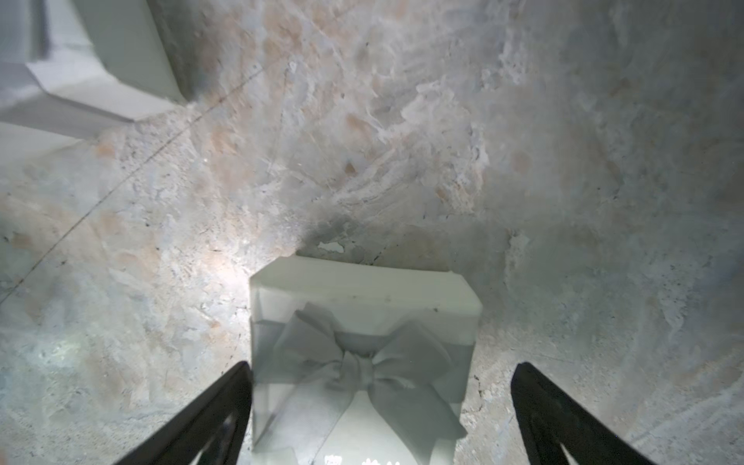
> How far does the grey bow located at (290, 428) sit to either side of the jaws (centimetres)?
left by 2.8 centimetres
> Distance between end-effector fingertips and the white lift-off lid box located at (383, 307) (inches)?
approx. 1.3 inches
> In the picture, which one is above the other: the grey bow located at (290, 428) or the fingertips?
the fingertips
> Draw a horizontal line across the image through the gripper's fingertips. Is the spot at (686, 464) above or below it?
below
